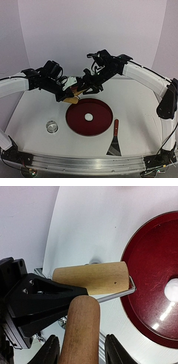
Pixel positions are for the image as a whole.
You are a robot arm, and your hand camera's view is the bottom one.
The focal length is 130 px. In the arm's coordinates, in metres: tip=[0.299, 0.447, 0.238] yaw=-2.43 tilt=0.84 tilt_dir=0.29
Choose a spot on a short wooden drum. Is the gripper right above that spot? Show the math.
Short wooden drum: at (91, 279)
Where the gripper would land: (86, 339)
Error right in the picture ≈ -0.040 m (as if seen from straight overhead; perspective puts the point's pixel right of the landing spot)
Error up in the picture ≈ 0.037 m
Picture right, in the arm's axes = (cos(yaw), sin(yaw)) = (cos(-2.43), sin(-2.43)) = (-0.757, -0.653)
Picture up, in the arm's axes = (-sin(yaw), cos(yaw)) = (0.653, -0.757)
Move = error right · picture right + error up · picture up = -0.040 · (-0.757, -0.653) + 0.037 · (0.653, -0.757) = (0.054, -0.002) m
Goal = tip + move = (0.299, 0.447) + (0.054, -0.002) = (0.353, 0.445) m
Distance to move = √(0.054² + (-0.002)²) = 0.054 m
Lined up (within 0.02 m)? 0.054 ≥ 0.02, so no
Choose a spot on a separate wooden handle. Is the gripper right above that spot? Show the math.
Separate wooden handle: at (80, 331)
Where the gripper would land: (86, 339)
Error right in the picture ≈ 0.003 m
Error up in the picture ≈ 0.013 m
Picture right, in the arm's axes = (cos(yaw), sin(yaw)) = (cos(-2.43), sin(-2.43)) = (-0.757, -0.653)
Picture up, in the arm's axes = (-sin(yaw), cos(yaw)) = (0.653, -0.757)
Move = error right · picture right + error up · picture up = 0.003 · (-0.757, -0.653) + 0.013 · (0.653, -0.757) = (0.006, -0.012) m
Goal = tip + move = (0.299, 0.447) + (0.006, -0.012) = (0.305, 0.435) m
Distance to move = √(0.006² + (-0.012)²) = 0.013 m
Lined up (within 0.02 m)? 0.013 < 0.02, so yes
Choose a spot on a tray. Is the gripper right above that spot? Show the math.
Tray: at (145, 260)
Where the gripper would land: (86, 339)
Error right in the picture ≈ -0.034 m (as if seen from straight overhead; perspective puts the point's pixel right of the landing spot)
Error up in the picture ≈ 0.057 m
Picture right, in the arm's axes = (cos(yaw), sin(yaw)) = (cos(-2.43), sin(-2.43)) = (-0.757, -0.653)
Picture up, in the arm's axes = (-sin(yaw), cos(yaw)) = (0.653, -0.757)
Move = error right · picture right + error up · picture up = -0.034 · (-0.757, -0.653) + 0.057 · (0.653, -0.757) = (0.063, -0.021) m
Goal = tip + move = (0.299, 0.447) + (0.063, -0.021) = (0.362, 0.426) m
Distance to move = √(0.063² + (-0.021)²) = 0.066 m
Lined up (within 0.02 m)? 0.066 ≥ 0.02, so no
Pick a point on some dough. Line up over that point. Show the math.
Dough: at (175, 290)
Where the gripper would land: (86, 339)
Error right in the picture ≈ 0.047 m
Error up in the picture ≈ 0.003 m
Picture right, in the arm's axes = (cos(yaw), sin(yaw)) = (cos(-2.43), sin(-2.43)) = (-0.757, -0.653)
Picture up, in the arm's axes = (-sin(yaw), cos(yaw)) = (0.653, -0.757)
Move = error right · picture right + error up · picture up = 0.047 · (-0.757, -0.653) + 0.003 · (0.653, -0.757) = (-0.034, -0.033) m
Goal = tip + move = (0.299, 0.447) + (-0.034, -0.033) = (0.265, 0.414) m
Distance to move = √((-0.034)² + (-0.033)²) = 0.047 m
Lined up to begin with (within 0.02 m)? 0.047 ≥ 0.02, so no
